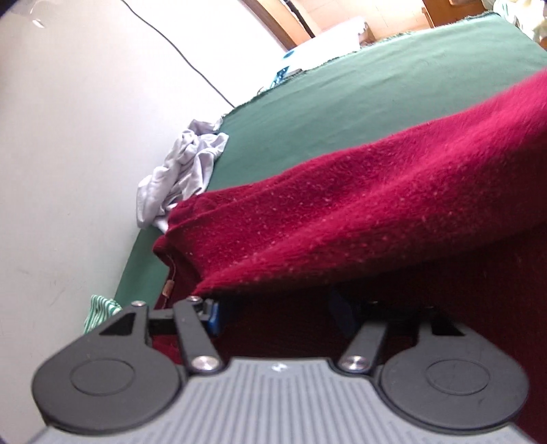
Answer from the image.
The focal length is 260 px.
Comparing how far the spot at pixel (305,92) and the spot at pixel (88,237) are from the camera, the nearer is the spot at pixel (305,92).
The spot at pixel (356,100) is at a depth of 25.9 cm.
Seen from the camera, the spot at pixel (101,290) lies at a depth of 44.7 cm.
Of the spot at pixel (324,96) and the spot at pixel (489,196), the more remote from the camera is the spot at pixel (324,96).
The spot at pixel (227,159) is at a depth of 38.3 cm.
